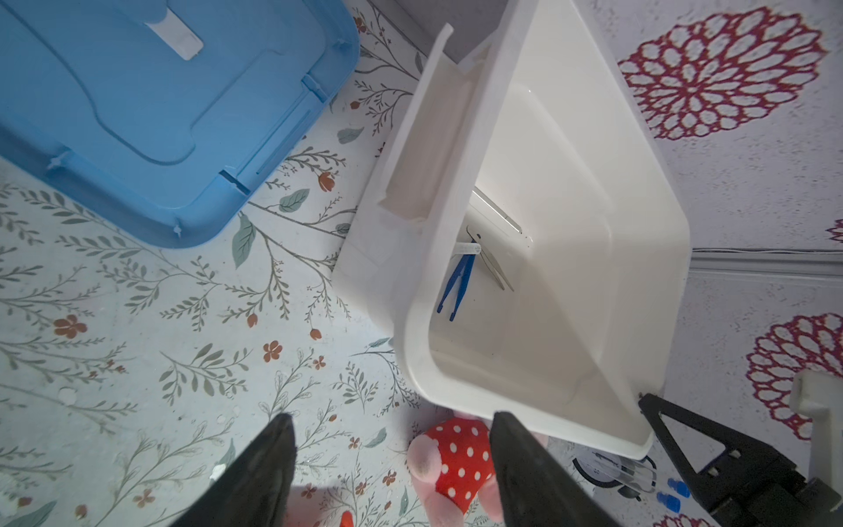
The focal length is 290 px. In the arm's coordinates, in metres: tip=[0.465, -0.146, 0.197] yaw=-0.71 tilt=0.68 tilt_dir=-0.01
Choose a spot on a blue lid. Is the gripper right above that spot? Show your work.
Blue lid: at (153, 128)
Going straight down, the gripper lands at: (275, 314)
Gap right in the picture ≈ -0.078 m
Gap up in the picture ≈ 0.134 m
Picture right, in the arm's axes = (cos(yaw), sin(yaw)) = (cos(-0.71), sin(-0.71)) = (0.758, -0.652)
Picture up, in the arm's axes = (-sin(yaw), cos(yaw)) = (0.652, 0.758)
Move = gap right · picture right + gap up · picture up = -0.078 · (0.758, -0.652) + 0.134 · (0.652, 0.758) = (0.028, 0.152) m
Goal = tip + move = (0.465, -0.146) + (0.028, 0.152) = (0.493, 0.006) m
Length of the move = √(0.028² + 0.152²) = 0.155 m
Lined up (within 0.02 m)? 0.155 ≥ 0.02, so no
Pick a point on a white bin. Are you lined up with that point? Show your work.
White bin: at (525, 125)
Going straight down, the gripper lands at: (275, 314)
Gap right in the picture ≈ 0.207 m
Gap up in the picture ≈ 0.162 m
Picture right, in the arm's axes = (cos(yaw), sin(yaw)) = (cos(-0.71), sin(-0.71)) = (0.758, -0.652)
Picture up, in the arm's axes = (-sin(yaw), cos(yaw)) = (0.652, 0.758)
Move = gap right · picture right + gap up · picture up = 0.207 · (0.758, -0.652) + 0.162 · (0.652, 0.758) = (0.263, -0.012) m
Goal = tip + move = (0.465, -0.146) + (0.263, -0.012) = (0.728, -0.158) m
Length of the move = √(0.263² + (-0.012)²) = 0.263 m
Lined up (within 0.02 m)? 0.263 ≥ 0.02, so no
